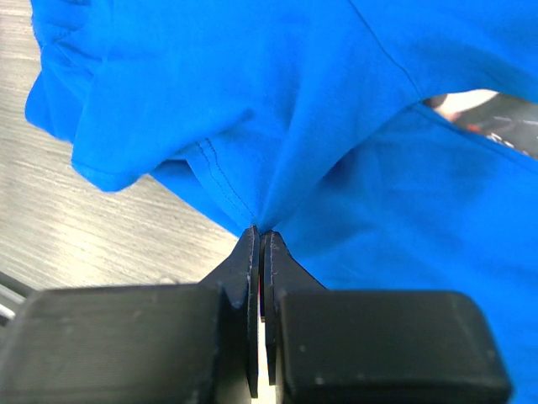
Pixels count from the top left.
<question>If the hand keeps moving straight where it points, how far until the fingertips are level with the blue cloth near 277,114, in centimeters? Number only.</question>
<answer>4.6</answer>
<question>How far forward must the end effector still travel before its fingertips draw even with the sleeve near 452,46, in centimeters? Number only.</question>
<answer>4.7</answer>
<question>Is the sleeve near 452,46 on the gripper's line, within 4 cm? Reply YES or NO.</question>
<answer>NO.</answer>
